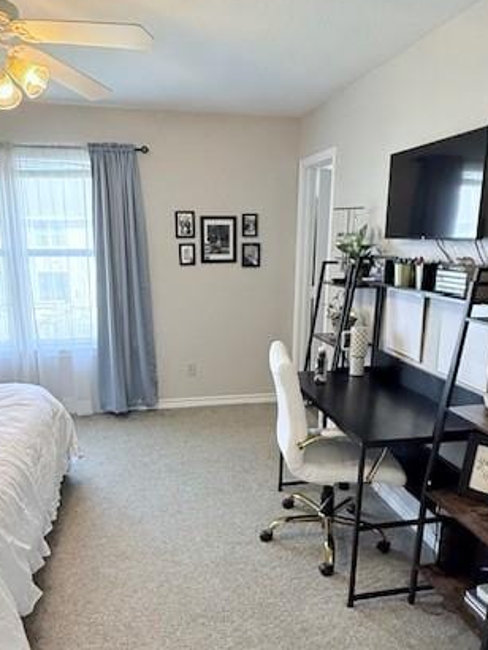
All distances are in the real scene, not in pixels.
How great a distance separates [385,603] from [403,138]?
235 centimetres

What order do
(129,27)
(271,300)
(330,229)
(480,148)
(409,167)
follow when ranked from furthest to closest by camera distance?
(271,300) → (330,229) → (409,167) → (480,148) → (129,27)

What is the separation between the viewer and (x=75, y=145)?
4.06 m

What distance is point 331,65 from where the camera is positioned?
3104 millimetres

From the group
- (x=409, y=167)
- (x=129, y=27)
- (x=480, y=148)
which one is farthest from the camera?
(x=409, y=167)

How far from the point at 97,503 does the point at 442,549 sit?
1.89 m

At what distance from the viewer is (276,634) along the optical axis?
195 cm

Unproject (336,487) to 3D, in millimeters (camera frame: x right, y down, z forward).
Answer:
(590, 1042, 3187)

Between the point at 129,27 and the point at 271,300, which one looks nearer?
the point at 129,27

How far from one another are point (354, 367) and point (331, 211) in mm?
1326

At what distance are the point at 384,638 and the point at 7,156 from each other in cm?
402

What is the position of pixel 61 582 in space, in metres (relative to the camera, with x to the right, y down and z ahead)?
(-0.84, 1.19, 2.23)

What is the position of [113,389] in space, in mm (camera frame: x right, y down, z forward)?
(-1122, 558, 4281)

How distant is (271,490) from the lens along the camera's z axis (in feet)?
10.1

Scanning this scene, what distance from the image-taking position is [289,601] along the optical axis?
7.02 ft

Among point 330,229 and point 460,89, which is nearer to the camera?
point 460,89

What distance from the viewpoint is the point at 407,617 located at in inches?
81.5

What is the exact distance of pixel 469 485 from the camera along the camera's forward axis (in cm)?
201

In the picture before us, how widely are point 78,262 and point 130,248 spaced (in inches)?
17.7

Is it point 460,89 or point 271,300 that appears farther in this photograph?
point 271,300

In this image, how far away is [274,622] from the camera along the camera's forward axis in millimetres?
2019

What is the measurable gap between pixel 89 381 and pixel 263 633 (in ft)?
9.50

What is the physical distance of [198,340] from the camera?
4.58 m
